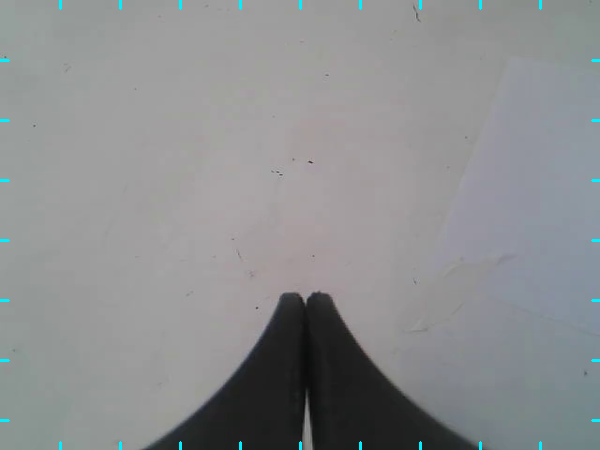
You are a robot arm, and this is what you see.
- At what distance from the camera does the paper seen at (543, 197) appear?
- 11.0 inches
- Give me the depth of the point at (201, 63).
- 16.5 inches
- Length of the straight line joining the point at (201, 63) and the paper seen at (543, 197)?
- 11.8 inches
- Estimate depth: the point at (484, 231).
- 10.6 inches
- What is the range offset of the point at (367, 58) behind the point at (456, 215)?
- 4.5 inches
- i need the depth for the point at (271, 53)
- 16.3 inches
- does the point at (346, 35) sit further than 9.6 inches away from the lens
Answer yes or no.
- yes
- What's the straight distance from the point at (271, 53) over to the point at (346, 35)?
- 2.8 inches
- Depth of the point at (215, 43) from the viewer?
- 17.2 inches
